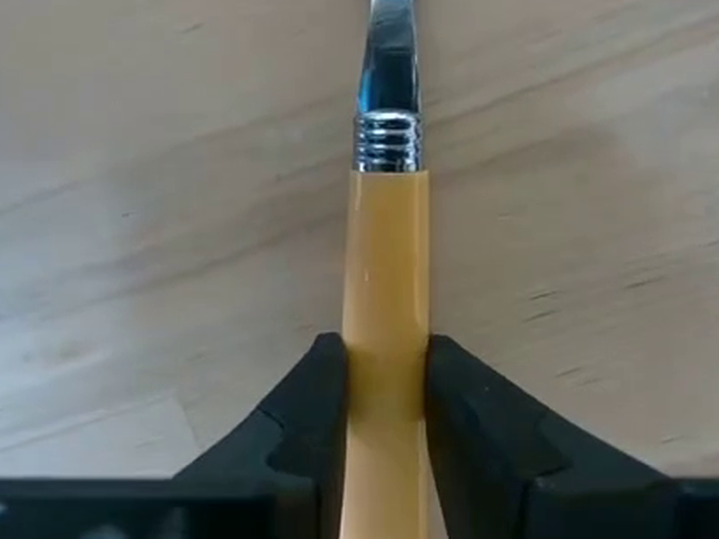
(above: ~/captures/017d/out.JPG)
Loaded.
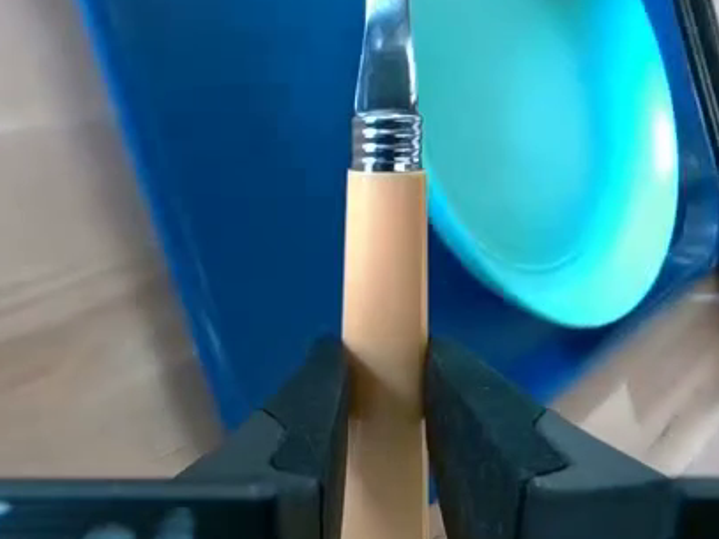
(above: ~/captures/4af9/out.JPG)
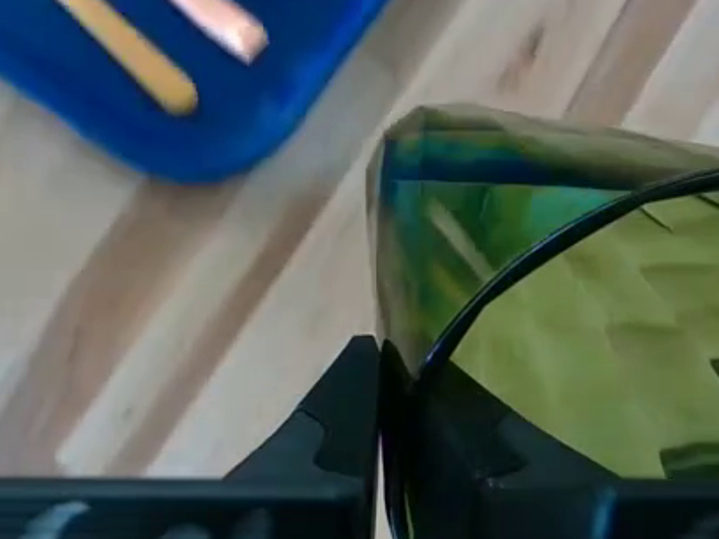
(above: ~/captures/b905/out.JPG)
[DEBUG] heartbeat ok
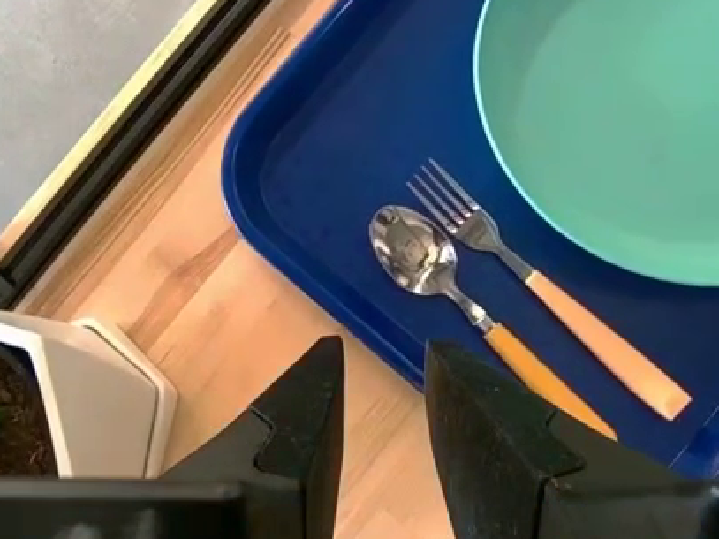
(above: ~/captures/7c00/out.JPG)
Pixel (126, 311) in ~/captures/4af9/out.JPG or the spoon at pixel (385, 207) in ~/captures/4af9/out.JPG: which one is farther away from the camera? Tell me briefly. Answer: Pixel (126, 311) in ~/captures/4af9/out.JPG lies farther out.
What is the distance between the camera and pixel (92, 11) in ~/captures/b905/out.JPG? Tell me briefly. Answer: Depth: 28.1 centimetres.
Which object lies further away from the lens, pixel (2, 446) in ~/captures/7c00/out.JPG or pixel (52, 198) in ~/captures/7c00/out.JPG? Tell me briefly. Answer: Looks like pixel (52, 198) in ~/captures/7c00/out.JPG.
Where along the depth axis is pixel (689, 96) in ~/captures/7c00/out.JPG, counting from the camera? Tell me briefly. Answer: Its depth is about 35.3 centimetres.
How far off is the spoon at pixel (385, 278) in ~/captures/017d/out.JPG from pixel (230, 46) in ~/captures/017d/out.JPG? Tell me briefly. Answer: I get 4.6 centimetres.
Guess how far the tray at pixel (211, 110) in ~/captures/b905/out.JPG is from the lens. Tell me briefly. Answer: Roughly 30.6 centimetres.
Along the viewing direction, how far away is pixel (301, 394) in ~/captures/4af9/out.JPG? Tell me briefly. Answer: Somewhere near 7.9 centimetres.
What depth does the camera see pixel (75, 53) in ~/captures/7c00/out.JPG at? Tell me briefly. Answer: Roughly 137.5 centimetres from the viewpoint.
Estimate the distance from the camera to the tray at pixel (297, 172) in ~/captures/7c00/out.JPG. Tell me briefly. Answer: Close to 37.7 centimetres.
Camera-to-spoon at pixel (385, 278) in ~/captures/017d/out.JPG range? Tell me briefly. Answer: Roughly 9.5 centimetres from the viewpoint.
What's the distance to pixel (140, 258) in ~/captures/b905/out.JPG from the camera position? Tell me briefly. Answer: Roughly 30.0 centimetres.
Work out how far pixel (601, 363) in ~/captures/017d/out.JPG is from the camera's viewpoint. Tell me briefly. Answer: About 10.6 centimetres from the camera.
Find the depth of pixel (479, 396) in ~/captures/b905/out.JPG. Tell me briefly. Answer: Close to 8.0 centimetres.
